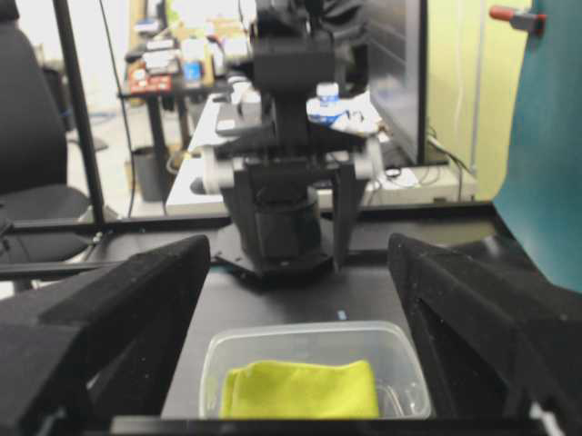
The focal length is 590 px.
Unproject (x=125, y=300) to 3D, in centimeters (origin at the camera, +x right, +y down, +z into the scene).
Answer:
(-3.0, 1.4, 11.0)

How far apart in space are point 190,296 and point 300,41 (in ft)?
1.286

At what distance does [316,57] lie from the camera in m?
0.499

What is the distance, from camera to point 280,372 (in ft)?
1.564

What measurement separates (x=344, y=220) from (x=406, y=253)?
1.072 ft

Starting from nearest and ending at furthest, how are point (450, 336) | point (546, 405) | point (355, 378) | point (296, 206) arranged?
point (546, 405)
point (450, 336)
point (355, 378)
point (296, 206)

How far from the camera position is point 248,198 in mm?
486

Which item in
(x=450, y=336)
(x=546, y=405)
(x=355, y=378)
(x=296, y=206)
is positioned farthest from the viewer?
(x=296, y=206)

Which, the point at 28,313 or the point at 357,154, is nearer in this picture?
the point at 28,313

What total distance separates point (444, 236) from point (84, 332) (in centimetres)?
86.3

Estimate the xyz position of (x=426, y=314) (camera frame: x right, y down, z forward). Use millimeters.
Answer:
(33, 21, 139)

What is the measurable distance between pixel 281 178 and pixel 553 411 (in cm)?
42.9

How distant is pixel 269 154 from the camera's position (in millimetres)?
506

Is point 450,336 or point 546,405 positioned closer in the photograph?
point 546,405

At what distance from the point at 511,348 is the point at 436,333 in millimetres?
38

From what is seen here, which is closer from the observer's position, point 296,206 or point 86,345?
point 86,345

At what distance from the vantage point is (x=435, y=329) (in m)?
0.134

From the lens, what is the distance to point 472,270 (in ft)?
0.380

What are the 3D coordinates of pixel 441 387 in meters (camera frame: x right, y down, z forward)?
(0.033, 0.034, 0.125)

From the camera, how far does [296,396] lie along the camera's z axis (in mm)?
465

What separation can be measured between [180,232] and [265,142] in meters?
0.507

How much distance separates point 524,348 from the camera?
9.0 cm

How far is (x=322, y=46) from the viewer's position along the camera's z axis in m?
0.501
